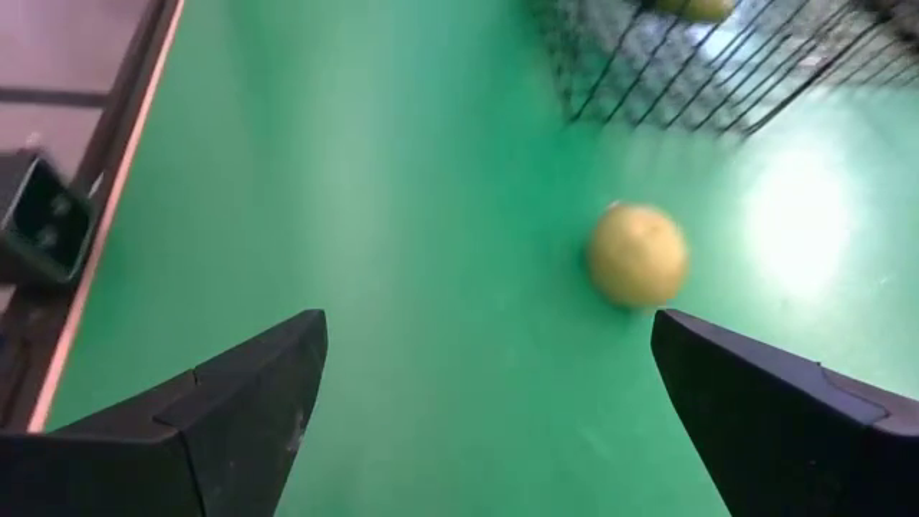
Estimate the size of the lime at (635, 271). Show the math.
True size: about 5.7 cm
Opposite edges: (633, 308), (640, 205)
Size in the image = sqrt((640 - 633)^2 + (308 - 205)^2) = 103 px
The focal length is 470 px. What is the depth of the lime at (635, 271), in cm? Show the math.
Distance from the camera = focal length * true size / size in the image = 470 * 5.7 / 103 = 26.0 cm
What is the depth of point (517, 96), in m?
0.351
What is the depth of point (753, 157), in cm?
35.8
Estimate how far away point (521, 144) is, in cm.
32.2
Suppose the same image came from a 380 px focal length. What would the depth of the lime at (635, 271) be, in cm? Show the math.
Distance from the camera = focal length * true size / size in the image = 380 * 5.7 / 103 = 21.0 cm
